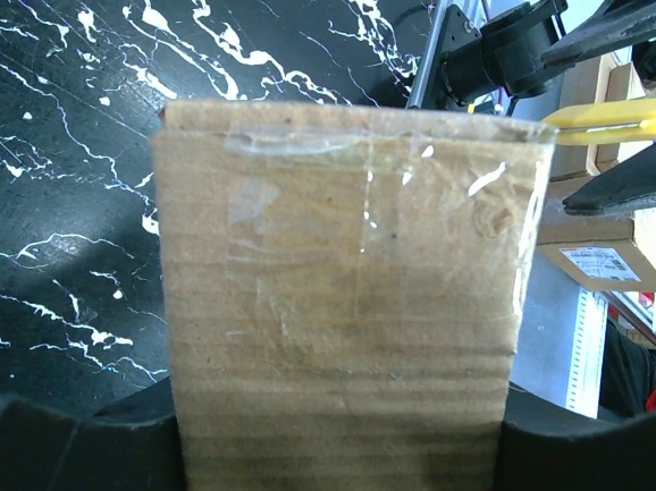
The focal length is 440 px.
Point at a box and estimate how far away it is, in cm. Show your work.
Pixel: (351, 295)
Opposite edges: (168, 322), (520, 322)
Apparent span = 520 - 168 = 352 px
Real span ≈ 5.1 cm
Depth = focal length * real span / apparent span = 440 * 5.1 / 352 = 6.4 cm
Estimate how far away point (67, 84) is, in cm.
29.6
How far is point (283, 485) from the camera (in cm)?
7.1
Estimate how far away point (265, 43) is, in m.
0.395
